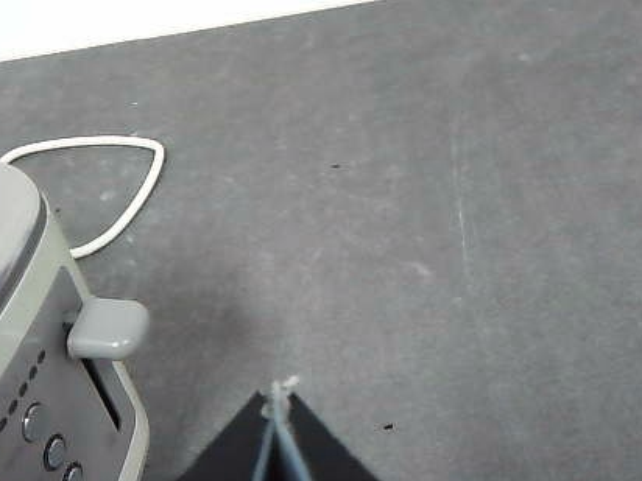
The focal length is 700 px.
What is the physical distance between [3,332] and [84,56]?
22.56 inches

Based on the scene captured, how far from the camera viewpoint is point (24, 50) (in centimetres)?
75.5

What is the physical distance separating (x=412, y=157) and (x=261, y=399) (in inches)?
17.51

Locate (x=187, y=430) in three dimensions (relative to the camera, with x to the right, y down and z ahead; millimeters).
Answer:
(-75, 107, 389)

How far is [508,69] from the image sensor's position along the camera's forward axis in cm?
63.2

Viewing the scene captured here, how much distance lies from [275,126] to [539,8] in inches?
11.77

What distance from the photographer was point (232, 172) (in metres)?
0.565

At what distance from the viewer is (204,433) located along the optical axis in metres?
0.387

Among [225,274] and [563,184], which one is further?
[563,184]

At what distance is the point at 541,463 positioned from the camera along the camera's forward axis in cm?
35.5

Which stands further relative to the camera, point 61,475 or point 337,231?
point 337,231

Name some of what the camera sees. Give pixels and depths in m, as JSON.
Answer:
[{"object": "button", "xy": [55, 453], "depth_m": 0.266}]

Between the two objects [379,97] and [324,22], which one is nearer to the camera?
[379,97]

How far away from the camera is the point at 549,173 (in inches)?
20.54

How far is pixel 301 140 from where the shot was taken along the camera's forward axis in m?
0.586

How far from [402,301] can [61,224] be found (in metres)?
0.275

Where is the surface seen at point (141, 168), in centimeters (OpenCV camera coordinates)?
(-14.9, -6.0, 57.9)

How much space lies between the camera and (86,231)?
0.529 m
